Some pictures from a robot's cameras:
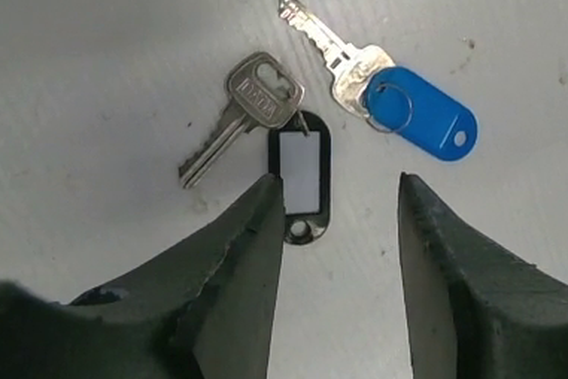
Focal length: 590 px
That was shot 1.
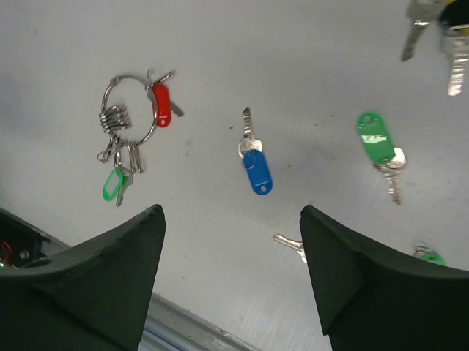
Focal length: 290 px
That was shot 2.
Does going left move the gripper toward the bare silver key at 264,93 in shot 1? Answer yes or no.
Yes.
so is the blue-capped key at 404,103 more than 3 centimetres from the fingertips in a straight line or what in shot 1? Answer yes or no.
Yes.
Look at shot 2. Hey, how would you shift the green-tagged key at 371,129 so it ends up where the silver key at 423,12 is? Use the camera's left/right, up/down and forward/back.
3.3 centimetres to the right; 9.3 centimetres up; 2.2 centimetres back.
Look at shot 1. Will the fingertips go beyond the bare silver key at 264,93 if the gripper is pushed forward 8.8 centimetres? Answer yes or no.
Yes.
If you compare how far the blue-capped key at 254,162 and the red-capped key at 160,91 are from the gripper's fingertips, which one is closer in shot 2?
The blue-capped key.
